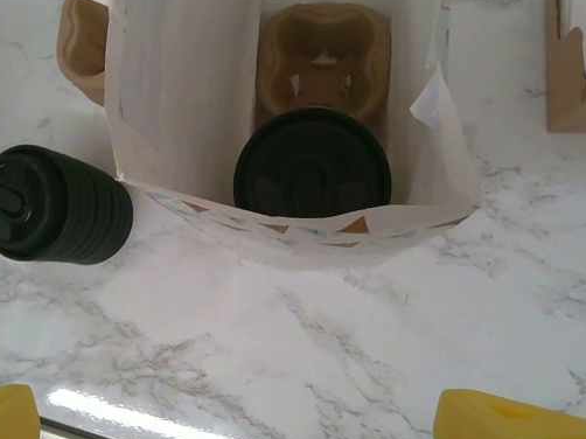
For a grab at the centre of this view, which way would the grab be too far relative to the brown cardboard box @ (574, 54), right or left?
Left
Turn the image a quarter turn counterclockwise. Which of the brown pulp carrier or the takeout coffee would then be further right?
The takeout coffee
For an observer way out past the takeout coffee and the brown pulp carrier, facing the camera, which would be the foreground object, the takeout coffee or the brown pulp carrier?
The brown pulp carrier
